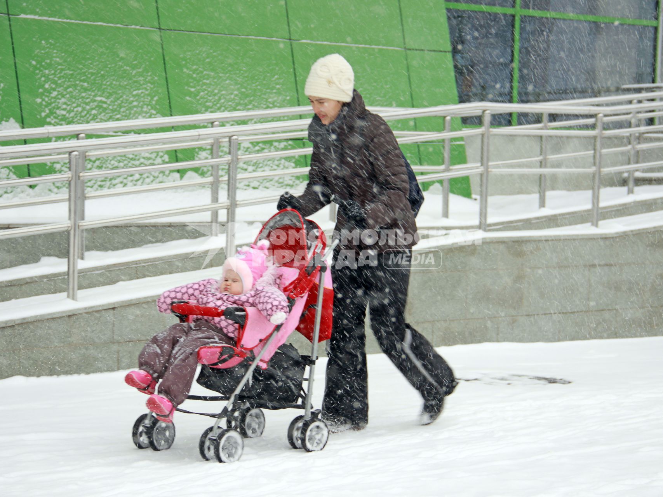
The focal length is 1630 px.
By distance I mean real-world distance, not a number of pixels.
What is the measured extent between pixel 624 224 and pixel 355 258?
9184 millimetres

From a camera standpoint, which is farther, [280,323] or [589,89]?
[589,89]

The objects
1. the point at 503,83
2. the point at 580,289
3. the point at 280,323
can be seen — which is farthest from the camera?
the point at 503,83

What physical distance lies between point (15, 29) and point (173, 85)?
215 cm

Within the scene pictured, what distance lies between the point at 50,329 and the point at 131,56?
6919mm

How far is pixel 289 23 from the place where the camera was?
770 inches

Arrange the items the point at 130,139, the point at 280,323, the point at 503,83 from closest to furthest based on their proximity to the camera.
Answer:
the point at 280,323 → the point at 130,139 → the point at 503,83

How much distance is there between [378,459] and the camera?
7676mm

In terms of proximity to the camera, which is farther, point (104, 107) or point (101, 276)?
point (104, 107)

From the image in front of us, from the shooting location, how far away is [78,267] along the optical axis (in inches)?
461

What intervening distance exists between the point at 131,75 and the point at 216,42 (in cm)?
152

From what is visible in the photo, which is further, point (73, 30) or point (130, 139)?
point (73, 30)

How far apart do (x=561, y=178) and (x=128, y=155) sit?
912cm

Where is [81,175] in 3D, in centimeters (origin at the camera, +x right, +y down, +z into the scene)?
(-178, -52, 1163)

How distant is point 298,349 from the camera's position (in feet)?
43.8

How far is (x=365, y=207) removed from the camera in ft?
26.6

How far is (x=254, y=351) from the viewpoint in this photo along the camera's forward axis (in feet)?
25.3

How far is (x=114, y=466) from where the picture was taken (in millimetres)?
7297

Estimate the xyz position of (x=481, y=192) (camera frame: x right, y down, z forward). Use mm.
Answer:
(1419, -535, 15437)

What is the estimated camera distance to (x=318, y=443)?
7.97 meters

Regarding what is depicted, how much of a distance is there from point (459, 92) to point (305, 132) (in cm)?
705

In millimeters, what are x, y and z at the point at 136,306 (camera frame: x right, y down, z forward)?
(-1380, 410, 11524)

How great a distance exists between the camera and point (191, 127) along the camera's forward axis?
704 inches
